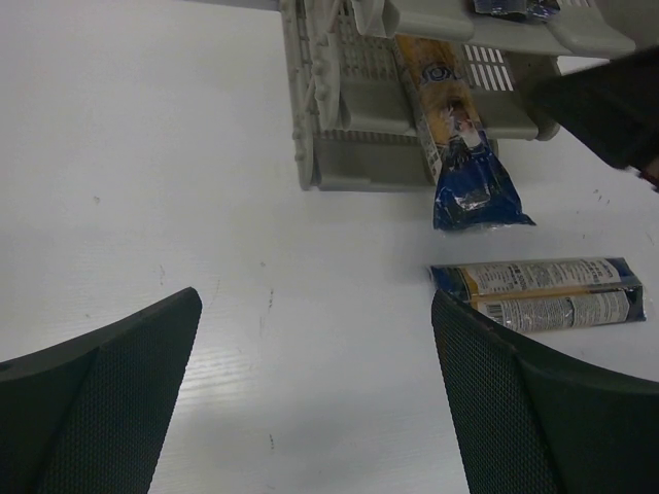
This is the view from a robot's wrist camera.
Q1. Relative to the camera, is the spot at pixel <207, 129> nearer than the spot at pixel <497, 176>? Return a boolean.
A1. false

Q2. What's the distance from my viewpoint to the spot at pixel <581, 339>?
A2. around 47.7 centimetres

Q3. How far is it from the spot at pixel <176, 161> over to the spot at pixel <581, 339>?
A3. around 50.6 centimetres

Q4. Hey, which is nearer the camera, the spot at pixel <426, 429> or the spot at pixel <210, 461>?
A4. the spot at pixel <210, 461>

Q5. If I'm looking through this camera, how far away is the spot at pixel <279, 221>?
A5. around 43.4 centimetres

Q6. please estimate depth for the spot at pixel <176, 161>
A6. around 43.0 centimetres

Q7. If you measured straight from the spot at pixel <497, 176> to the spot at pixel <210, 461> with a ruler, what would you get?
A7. around 33.5 centimetres

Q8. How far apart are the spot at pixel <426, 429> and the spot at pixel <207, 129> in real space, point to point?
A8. around 39.4 centimetres

